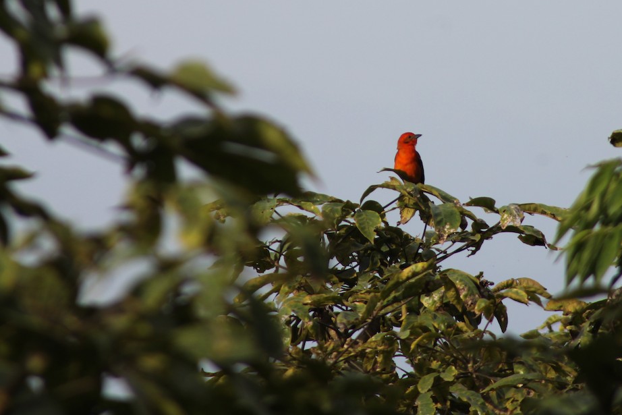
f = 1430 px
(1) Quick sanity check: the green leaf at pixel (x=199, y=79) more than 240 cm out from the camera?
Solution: no
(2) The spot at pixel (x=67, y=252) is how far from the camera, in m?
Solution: 1.716 m
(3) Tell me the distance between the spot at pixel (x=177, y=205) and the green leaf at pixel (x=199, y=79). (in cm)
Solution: 15.3 cm
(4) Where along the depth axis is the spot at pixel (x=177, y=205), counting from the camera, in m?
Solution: 1.713 m
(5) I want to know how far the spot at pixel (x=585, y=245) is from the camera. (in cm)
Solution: 204.2 cm
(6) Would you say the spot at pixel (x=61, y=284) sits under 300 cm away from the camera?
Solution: yes
